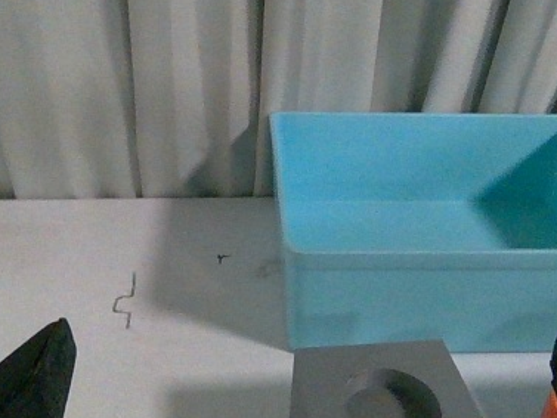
Input: So how far away from us is the spot at pixel (550,315) in this picture? Answer in a sentence.
Output: The estimated depth of the spot at pixel (550,315) from the camera is 43.2 cm.
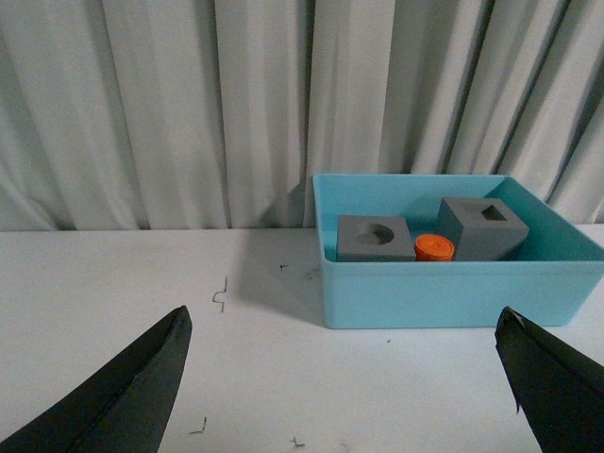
Input: So how far away from us is the spot at pixel (185,352) in this picture? Answer in a sentence.
Output: The estimated depth of the spot at pixel (185,352) from the camera is 9.8 cm.
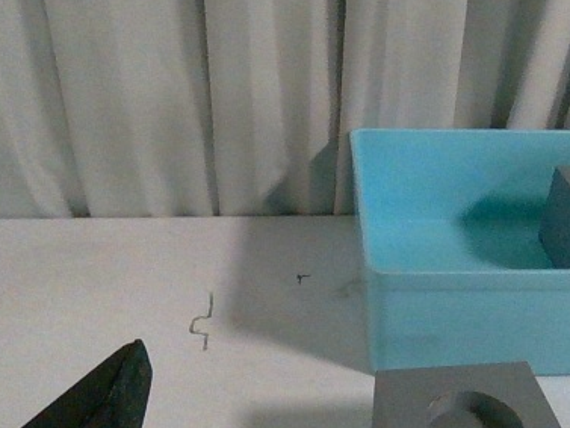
Input: So how far away from us is the spot at pixel (226,58) in this picture? Answer in a sentence.
Output: The estimated depth of the spot at pixel (226,58) from the camera is 53.7 cm.
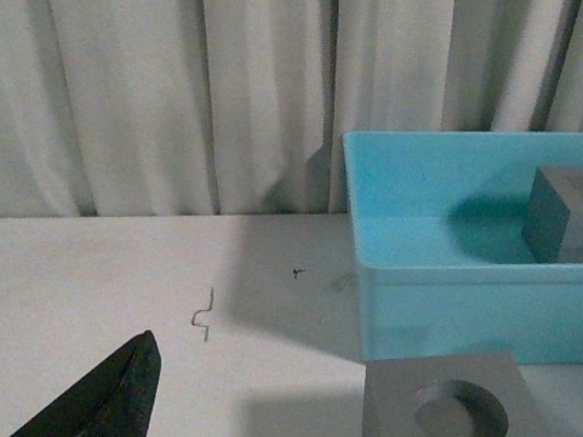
Input: So how far away from us is the spot at pixel (333,296) in this picture? Answer in a sentence.
Output: The estimated depth of the spot at pixel (333,296) from the camera is 51.9 cm.
